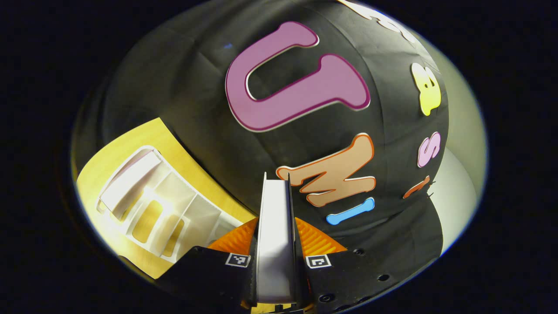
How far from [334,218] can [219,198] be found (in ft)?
2.022

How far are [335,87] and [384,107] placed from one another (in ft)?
0.865

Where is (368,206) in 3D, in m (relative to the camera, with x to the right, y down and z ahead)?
(0.484, 0.284, 0.609)

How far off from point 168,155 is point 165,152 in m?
0.017

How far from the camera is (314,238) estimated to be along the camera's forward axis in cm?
9.4

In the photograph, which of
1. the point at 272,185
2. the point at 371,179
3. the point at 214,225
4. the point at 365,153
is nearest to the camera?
the point at 272,185

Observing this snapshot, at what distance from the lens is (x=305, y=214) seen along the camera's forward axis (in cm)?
63.2

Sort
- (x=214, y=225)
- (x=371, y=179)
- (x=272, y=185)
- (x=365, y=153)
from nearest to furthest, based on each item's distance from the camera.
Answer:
1. (x=272, y=185)
2. (x=214, y=225)
3. (x=365, y=153)
4. (x=371, y=179)

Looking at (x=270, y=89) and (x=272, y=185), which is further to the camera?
(x=270, y=89)

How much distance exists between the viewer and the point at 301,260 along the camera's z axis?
0.067m

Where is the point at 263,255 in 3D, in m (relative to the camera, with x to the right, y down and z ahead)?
(-0.012, 0.087, 0.087)

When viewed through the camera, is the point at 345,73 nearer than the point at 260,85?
Yes

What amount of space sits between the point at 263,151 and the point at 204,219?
0.954 feet

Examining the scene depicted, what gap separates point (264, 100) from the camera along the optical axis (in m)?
0.278

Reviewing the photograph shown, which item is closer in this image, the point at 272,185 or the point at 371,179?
the point at 272,185

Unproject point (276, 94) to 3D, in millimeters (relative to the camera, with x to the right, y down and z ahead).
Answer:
(-5, -153, 259)

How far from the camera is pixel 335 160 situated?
39.0 cm

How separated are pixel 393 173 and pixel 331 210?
0.363 m

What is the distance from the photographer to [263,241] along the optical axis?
100 mm

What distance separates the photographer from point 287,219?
0.406 feet

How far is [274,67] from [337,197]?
56.9 cm

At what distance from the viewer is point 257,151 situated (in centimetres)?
43.1

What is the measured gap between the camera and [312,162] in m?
0.401
